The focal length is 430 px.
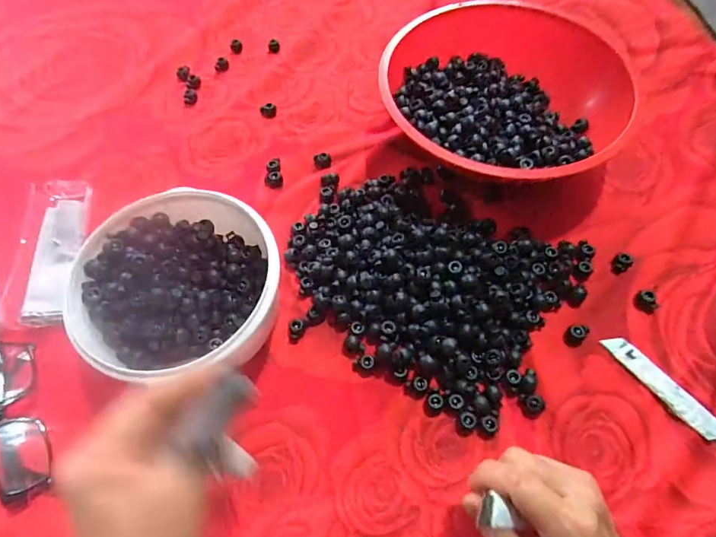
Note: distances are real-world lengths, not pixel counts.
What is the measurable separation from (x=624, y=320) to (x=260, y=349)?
1.064 ft

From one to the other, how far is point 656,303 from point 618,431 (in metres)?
0.124

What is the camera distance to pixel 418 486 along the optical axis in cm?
33.5

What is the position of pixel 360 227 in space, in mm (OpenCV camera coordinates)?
(2, -40, 421)

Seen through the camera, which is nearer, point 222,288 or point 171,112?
point 222,288

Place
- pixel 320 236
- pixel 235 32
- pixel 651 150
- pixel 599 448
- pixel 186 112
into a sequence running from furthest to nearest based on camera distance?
pixel 235 32
pixel 186 112
pixel 651 150
pixel 320 236
pixel 599 448

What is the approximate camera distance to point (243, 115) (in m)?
0.523

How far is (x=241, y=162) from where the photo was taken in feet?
1.597

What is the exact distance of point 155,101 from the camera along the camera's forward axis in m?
0.540

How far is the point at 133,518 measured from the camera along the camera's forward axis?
19.3 centimetres

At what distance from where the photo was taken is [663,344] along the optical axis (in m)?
0.373

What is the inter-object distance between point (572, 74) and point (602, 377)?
31.4 cm

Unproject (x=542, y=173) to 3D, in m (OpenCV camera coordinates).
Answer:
(0.157, -0.081, 0.368)

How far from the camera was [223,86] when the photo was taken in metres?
0.545

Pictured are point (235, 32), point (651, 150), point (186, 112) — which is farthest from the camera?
point (235, 32)

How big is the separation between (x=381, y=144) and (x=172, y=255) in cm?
24.9

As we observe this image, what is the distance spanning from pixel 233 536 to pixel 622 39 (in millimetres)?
697

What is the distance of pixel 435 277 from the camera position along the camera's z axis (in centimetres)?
38.0

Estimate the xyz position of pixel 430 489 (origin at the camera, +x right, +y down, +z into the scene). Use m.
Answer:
(0.055, 0.170, 0.333)

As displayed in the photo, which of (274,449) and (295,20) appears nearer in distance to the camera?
(274,449)

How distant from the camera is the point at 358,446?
35.1 cm

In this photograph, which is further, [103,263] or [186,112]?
[186,112]

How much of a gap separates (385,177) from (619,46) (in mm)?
373
